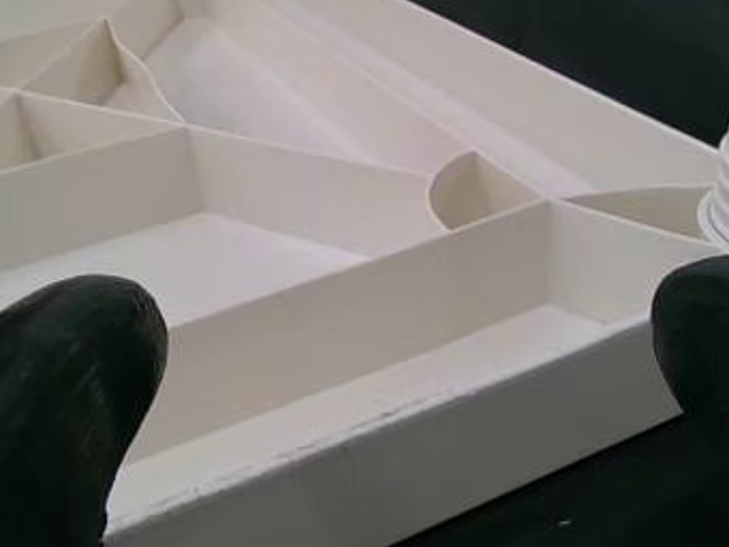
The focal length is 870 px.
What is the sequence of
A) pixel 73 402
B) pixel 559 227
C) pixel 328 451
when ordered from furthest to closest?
pixel 559 227, pixel 328 451, pixel 73 402

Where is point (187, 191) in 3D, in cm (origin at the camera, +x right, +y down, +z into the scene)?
(-6.1, -2.8, 29.3)

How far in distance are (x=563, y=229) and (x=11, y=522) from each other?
176mm

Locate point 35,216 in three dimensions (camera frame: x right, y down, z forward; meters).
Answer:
(-0.107, -0.018, 0.274)

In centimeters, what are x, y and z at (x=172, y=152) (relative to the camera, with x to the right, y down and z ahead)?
(-6.5, -4.1, 28.6)

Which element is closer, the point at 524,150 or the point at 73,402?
the point at 73,402

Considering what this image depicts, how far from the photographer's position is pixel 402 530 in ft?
0.593

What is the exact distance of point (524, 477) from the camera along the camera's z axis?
189 millimetres

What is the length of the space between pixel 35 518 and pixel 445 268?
15.7 centimetres

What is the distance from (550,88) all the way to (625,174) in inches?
1.79

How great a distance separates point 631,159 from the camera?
257 millimetres

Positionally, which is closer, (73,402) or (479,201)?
(73,402)

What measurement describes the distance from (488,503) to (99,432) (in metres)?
0.124

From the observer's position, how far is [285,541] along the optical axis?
0.167 m

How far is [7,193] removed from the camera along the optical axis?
0.267 metres

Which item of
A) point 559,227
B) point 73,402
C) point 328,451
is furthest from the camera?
point 559,227

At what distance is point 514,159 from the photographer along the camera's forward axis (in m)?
0.297

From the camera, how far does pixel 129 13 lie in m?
0.436

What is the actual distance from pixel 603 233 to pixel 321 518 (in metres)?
0.097

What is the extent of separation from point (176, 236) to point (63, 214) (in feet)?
0.122

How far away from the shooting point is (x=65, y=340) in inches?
3.07

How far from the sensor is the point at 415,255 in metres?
0.212
